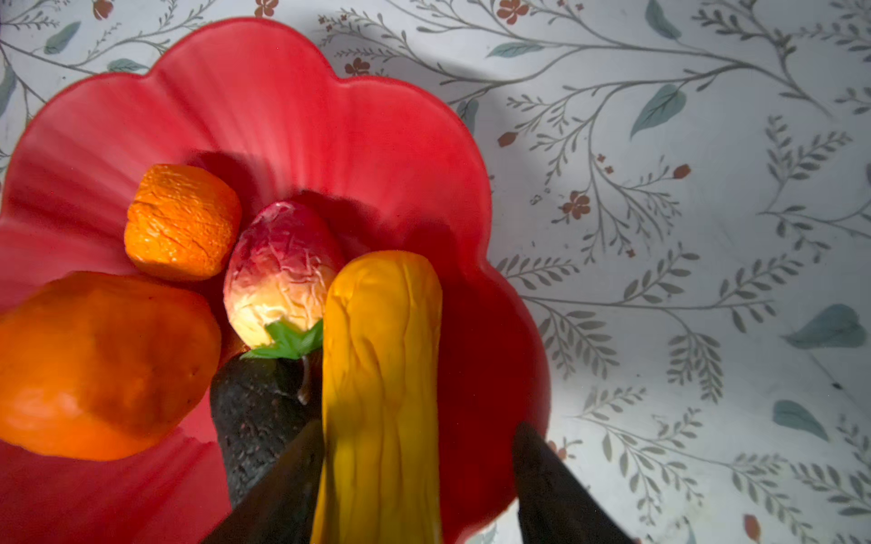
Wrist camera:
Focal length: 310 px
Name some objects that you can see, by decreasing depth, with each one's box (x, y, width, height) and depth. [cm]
- red flower-shaped bowl: [0, 19, 550, 525], 14.1 cm
- orange toy fruit: [124, 165, 117, 116], 13.2 cm
- dark avocado: [210, 357, 111, 152], 12.0 cm
- orange toy fruit: [0, 272, 221, 189], 10.7 cm

